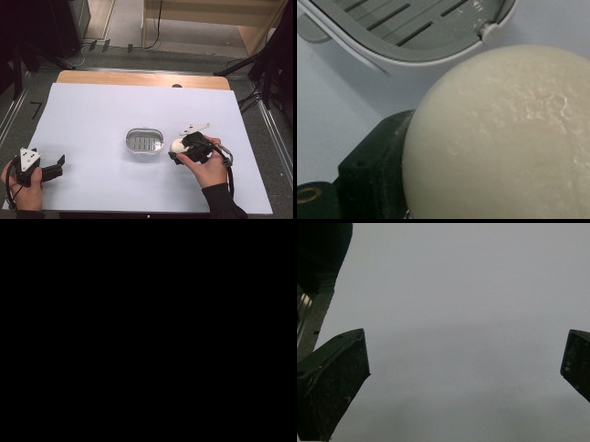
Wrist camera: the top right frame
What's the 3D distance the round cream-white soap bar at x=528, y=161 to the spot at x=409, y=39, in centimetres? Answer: 10 cm
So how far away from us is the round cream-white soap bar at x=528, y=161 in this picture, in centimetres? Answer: 7 cm
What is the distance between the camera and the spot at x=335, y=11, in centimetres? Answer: 15 cm
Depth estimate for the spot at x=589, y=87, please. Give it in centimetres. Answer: 7 cm
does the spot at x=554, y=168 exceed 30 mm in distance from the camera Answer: Yes
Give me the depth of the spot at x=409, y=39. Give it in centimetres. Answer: 14 cm
